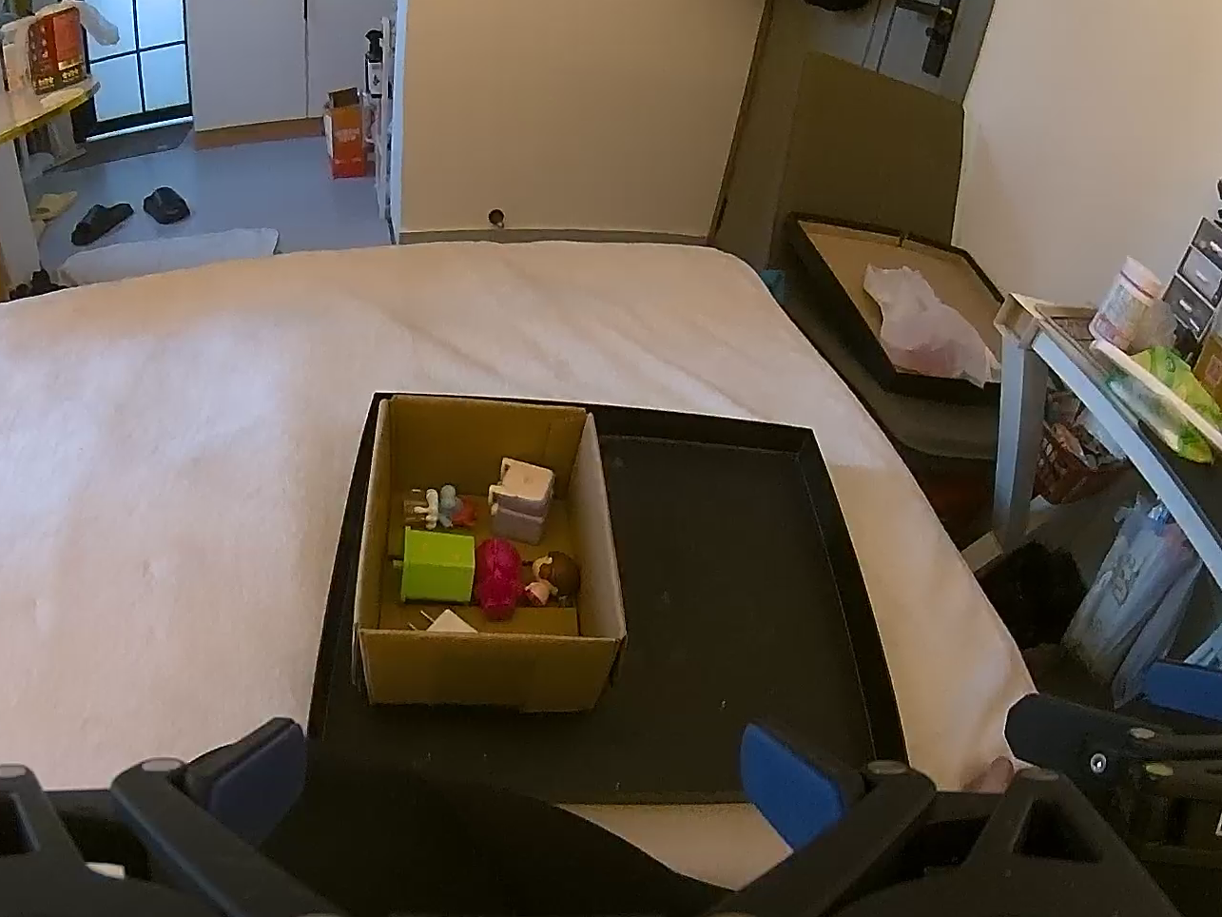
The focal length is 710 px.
| sensor-to-white bed cover near (x=60, y=521) distance | 19.5 in |
| the green block near (x=436, y=560) span across | 1.8 in |
| proximity winner the black tray near (x=763, y=634) vs the cardboard box near (x=552, y=659) | The cardboard box |
